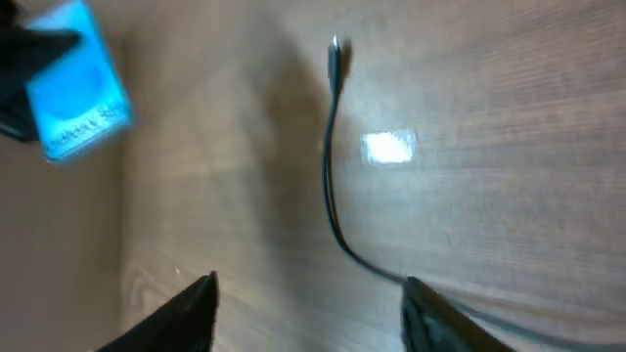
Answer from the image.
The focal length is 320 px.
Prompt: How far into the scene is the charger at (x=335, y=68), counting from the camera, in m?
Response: Approximately 0.255 meters

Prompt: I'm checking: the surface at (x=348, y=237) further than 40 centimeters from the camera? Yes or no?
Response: No

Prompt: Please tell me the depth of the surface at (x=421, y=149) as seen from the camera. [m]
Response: Approximately 0.202 meters

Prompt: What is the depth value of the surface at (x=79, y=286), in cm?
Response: Approximately 73.9 centimeters

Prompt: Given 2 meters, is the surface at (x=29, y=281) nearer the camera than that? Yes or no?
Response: Yes

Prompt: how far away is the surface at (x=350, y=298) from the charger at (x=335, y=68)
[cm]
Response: Approximately 18.0 centimeters

